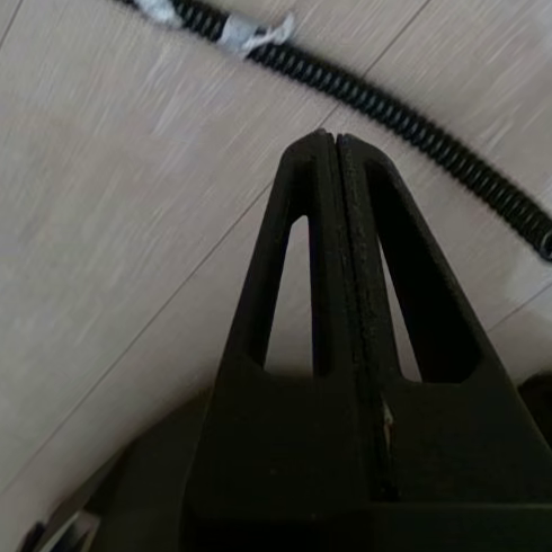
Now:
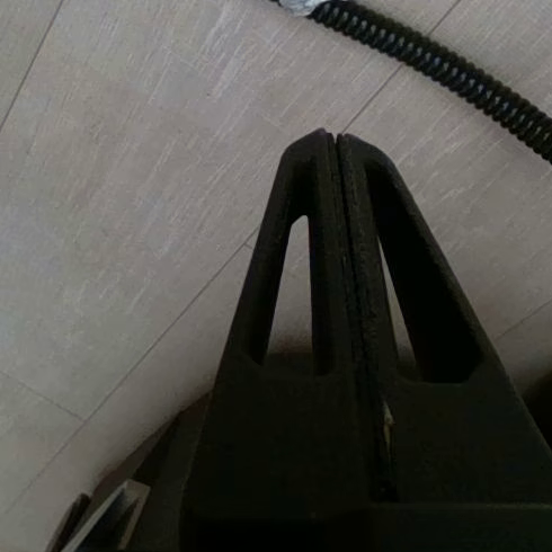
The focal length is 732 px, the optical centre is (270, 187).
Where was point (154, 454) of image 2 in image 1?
[106, 485]
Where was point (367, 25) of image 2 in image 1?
[304, 65]
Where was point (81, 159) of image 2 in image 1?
[27, 192]
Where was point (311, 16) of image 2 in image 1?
[248, 57]
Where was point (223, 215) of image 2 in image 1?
[170, 247]
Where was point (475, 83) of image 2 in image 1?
[410, 123]
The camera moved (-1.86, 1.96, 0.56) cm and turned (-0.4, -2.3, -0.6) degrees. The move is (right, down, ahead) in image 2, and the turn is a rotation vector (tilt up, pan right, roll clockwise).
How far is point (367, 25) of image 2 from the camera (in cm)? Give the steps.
Same point in image 1: (304, 65)
Lens distortion: small
With the camera's turn undone = (304, 65) rotated by (0.4, 2.3, 0.6) degrees = (335, 60)
Shift in y = 60 - 25 = 35 px
Pixels from centre = 60 - 187 = -127 px
Depth = (focal length * move down - pixels from centre * move ahead) / shift = (732 * 1.96 - (-127) * 0.56) / 35 = (1434.72 - (-71.12)) / 35 = 1505.84 / 35 = 43.0 cm
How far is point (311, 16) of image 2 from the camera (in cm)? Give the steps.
Same point in image 1: (248, 57)
Lens distortion: small
With the camera's turn undone = (248, 57) rotated by (0.4, 2.3, 0.6) degrees = (279, 52)
Shift in y = 52 - 16 = 36 px
Pixels from centre = 52 - 187 = -135 px
Depth = (focal length * move down - pixels from centre * move ahead) / shift = (732 * 1.96 - (-135) * 0.56) / 36 = (1434.72 - (-75.6)) / 36 = 1510.32 / 36 = 42.0 cm
